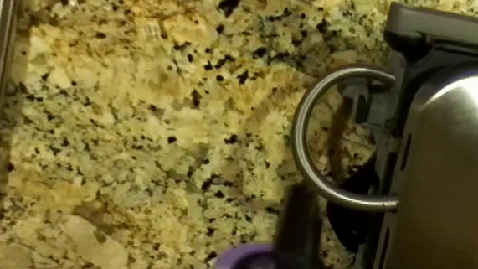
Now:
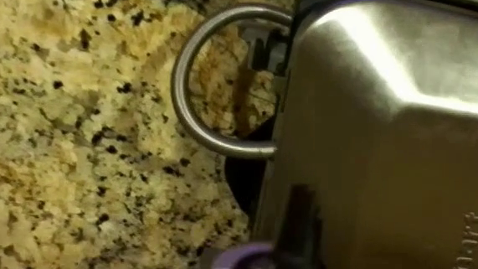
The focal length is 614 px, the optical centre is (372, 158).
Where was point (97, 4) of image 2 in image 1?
[207, 67]
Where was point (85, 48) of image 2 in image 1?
[196, 106]
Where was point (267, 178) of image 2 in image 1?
[387, 228]
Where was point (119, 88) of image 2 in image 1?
[226, 140]
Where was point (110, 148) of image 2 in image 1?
[218, 193]
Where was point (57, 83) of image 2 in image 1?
[171, 138]
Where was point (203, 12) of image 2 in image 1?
[302, 68]
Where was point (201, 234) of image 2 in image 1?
hidden
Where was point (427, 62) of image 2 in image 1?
out of view
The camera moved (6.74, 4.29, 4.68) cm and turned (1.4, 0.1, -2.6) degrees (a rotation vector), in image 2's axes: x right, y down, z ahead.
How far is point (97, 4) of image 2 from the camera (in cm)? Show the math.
Same point in image 1: (207, 67)
Lens distortion: small
Corrected for the turn = (207, 67) rotated by (-1.4, -0.1, 2.6) degrees = (210, 75)
Parallax in x = 210 - 97 = 113 px
Pixels from centre = 210 - 372 = -162 px
Depth = (focal length * move right - pixels from centre * move ahead) / parallax = (614 * 6.74 - (-162) * 4.68) / 113 = (4138.36 - (-758.16)) / 113 = 4896.52 / 113 = 43.3 cm
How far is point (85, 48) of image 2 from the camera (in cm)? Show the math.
Same point in image 1: (196, 106)
Lens distortion: small
Corrected for the turn = (196, 106) rotated by (-1.4, -0.1, 2.6) degrees = (197, 113)
Parallax in x = 197 - 85 = 112 px
Pixels from centre = 197 - 372 = -175 px
Depth = (focal length * move right - pixels from centre * move ahead) / parallax = (614 * 6.74 - (-175) * 4.68) / 112 = (4138.36 - (-819)) / 112 = 4957.36 / 112 = 44.3 cm
